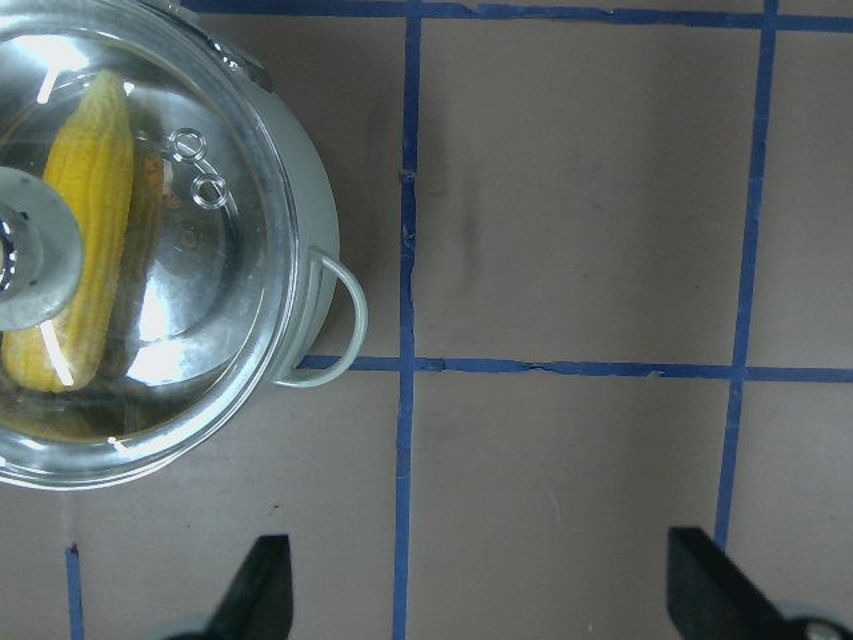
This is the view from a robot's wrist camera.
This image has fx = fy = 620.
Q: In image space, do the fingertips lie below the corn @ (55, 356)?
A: yes
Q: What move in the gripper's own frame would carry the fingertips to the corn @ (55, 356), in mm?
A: left: 221mm, then up: 21mm, then forward: 186mm
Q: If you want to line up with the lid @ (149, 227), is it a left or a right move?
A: left
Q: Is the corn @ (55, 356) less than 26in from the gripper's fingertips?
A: yes
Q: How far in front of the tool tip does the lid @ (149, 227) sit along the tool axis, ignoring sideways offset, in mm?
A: 232mm
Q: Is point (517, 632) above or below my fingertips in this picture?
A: below
